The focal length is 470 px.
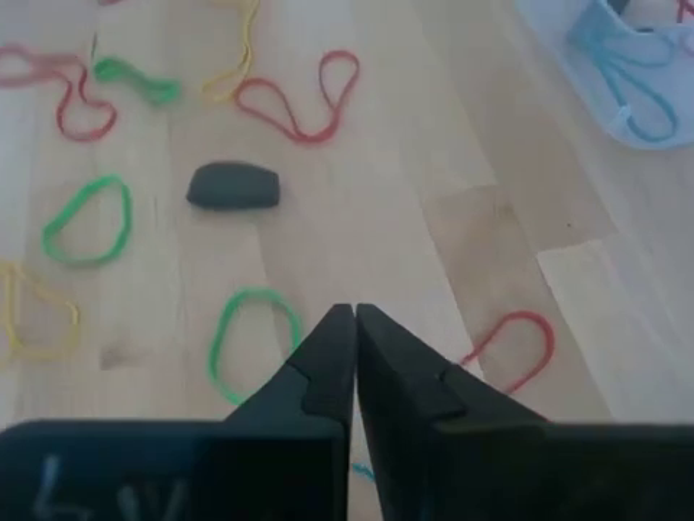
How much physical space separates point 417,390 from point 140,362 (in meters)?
0.20

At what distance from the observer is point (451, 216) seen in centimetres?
26.8

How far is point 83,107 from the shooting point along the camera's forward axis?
314mm

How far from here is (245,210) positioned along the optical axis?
0.27 m

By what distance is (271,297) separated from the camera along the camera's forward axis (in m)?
0.25

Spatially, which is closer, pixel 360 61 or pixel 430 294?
pixel 430 294

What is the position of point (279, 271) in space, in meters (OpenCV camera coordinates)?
(-0.037, 0.006, 0.256)

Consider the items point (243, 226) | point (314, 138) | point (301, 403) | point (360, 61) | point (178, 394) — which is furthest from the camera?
point (360, 61)

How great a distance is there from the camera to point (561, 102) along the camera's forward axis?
301 mm

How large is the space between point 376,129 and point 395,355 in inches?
9.30

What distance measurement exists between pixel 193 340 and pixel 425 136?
18.2 centimetres

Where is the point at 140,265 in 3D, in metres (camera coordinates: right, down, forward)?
(-0.118, 0.003, 0.259)

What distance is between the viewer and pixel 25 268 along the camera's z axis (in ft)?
0.85

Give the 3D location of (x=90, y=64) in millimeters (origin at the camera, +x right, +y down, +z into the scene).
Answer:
(-191, -146, 333)

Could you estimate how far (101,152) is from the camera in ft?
0.97

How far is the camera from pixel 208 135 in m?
0.30

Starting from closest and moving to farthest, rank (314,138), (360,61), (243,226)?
(243,226) → (314,138) → (360,61)

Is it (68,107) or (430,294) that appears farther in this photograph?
(68,107)

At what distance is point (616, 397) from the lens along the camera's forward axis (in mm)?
224

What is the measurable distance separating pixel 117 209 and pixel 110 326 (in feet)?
0.25

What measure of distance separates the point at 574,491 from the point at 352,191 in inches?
9.73

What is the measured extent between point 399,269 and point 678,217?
0.15m

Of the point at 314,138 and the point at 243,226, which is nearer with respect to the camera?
the point at 243,226
